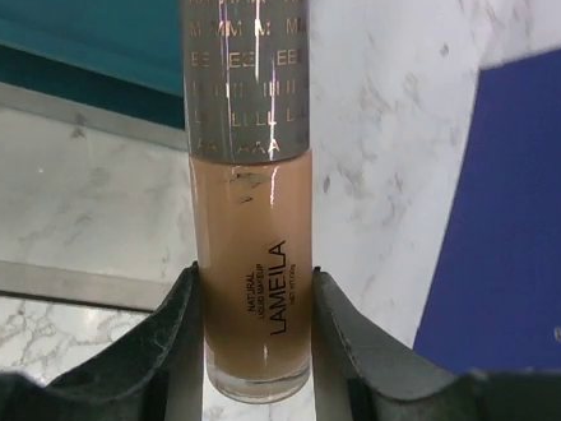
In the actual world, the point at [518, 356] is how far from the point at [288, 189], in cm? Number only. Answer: 31.0
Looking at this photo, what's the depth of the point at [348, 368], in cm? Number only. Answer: 8.4
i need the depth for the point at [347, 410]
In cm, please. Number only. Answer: 8.5
